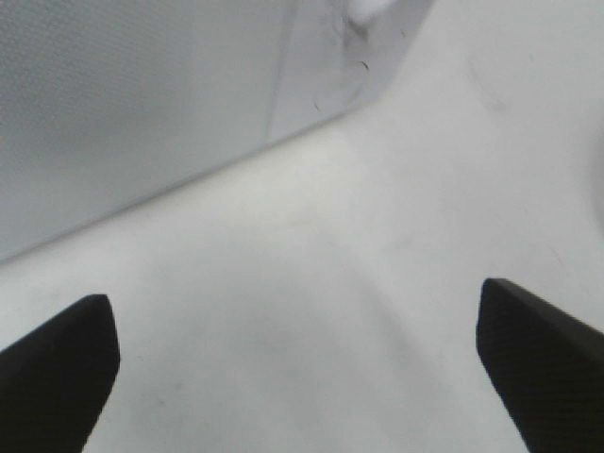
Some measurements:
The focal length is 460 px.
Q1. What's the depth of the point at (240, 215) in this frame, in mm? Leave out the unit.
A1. 287

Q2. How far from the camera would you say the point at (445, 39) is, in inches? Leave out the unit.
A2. 15.5

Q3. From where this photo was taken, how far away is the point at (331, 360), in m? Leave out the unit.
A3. 0.254

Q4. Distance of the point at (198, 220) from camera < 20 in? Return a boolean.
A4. true

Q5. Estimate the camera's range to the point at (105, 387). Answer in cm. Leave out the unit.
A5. 11.4

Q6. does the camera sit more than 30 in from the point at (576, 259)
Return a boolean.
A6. false

